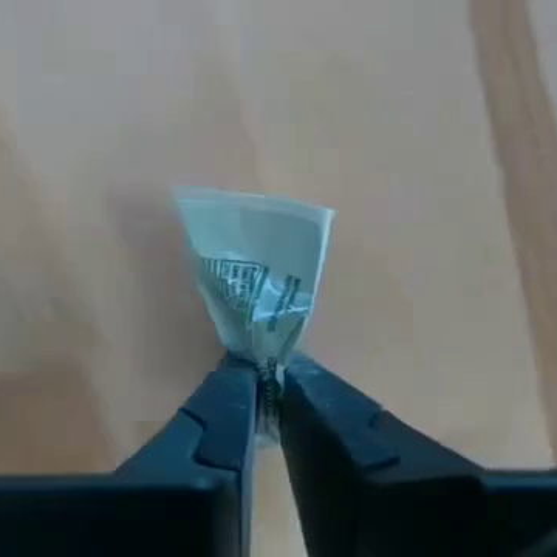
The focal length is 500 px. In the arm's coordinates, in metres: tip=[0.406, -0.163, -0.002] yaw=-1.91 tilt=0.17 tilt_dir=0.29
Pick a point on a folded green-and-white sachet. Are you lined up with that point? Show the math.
Folded green-and-white sachet: at (252, 287)
Where the gripper would land: (268, 358)
Gap right in the picture ≈ -0.003 m
Gap up in the picture ≈ 0.019 m
Picture right, in the arm's axes = (cos(yaw), sin(yaw)) = (cos(-1.91), sin(-1.91)) = (-0.333, -0.943)
Picture up, in the arm's axes = (-sin(yaw), cos(yaw)) = (0.943, -0.333)
Move = gap right · picture right + gap up · picture up = -0.003 · (-0.333, -0.943) + 0.019 · (0.943, -0.333) = (0.019, -0.003) m
Goal = tip + move = (0.406, -0.163) + (0.019, -0.003) = (0.425, -0.166) m
Length of the move = √(0.019² + (-0.003)²) = 0.019 m
Lined up (within 0.02 m)? 0.019 < 0.02, so yes
